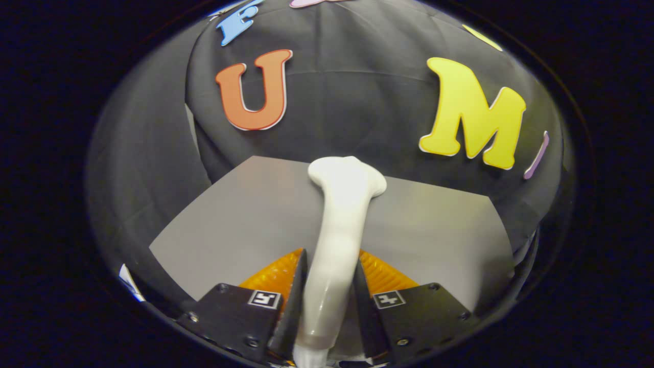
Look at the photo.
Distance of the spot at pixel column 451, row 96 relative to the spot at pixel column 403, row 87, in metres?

0.118 metres

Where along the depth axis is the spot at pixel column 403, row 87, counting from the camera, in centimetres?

27.2 centimetres

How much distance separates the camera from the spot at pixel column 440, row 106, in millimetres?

263 millimetres

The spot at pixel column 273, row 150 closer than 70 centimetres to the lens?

Yes

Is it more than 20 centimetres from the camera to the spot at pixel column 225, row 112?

Yes

